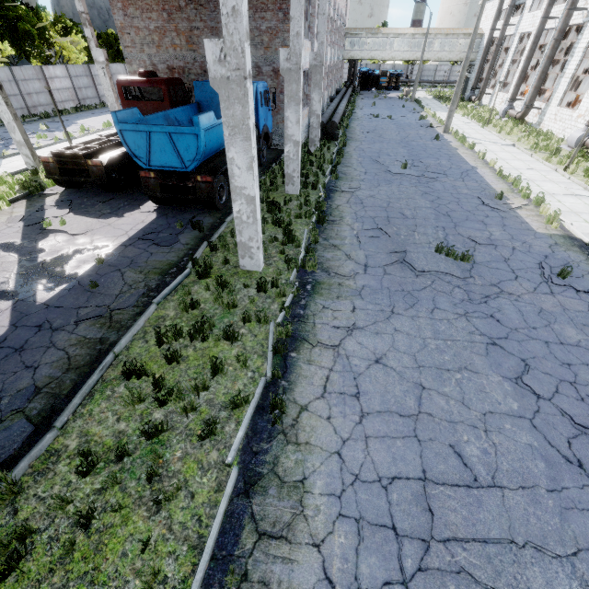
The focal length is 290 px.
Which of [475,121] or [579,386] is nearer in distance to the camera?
[579,386]

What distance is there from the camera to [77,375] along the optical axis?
5453 millimetres

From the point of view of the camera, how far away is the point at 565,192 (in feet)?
43.5

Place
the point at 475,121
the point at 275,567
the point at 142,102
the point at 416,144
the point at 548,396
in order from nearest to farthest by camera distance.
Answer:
the point at 275,567 → the point at 548,396 → the point at 142,102 → the point at 416,144 → the point at 475,121

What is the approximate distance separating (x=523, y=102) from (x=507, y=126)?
7.20 meters

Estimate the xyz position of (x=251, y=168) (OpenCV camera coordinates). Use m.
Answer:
(-0.94, -2.77, 6.48)

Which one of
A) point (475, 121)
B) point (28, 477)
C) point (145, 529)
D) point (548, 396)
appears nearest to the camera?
point (145, 529)

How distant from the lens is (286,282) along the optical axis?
25.6 ft

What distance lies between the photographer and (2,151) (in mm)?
16625

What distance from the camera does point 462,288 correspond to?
7.69 metres

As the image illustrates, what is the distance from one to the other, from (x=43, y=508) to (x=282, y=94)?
65.2 feet

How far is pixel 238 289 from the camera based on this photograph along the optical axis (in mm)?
7535

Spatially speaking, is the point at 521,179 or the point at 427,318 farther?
the point at 521,179

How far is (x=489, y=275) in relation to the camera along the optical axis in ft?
26.8

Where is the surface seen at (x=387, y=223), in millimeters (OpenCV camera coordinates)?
(3387, -2586, 10680)

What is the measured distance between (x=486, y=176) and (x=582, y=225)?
5.66 m

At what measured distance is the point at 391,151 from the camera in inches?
745

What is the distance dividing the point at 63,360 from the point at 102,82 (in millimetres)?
20003

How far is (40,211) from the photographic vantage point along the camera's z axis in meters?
11.1

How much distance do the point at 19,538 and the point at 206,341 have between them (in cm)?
356

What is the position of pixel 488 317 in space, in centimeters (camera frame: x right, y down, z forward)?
(450, 52, 685)

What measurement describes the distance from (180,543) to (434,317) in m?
6.19

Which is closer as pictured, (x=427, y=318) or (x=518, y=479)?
(x=518, y=479)
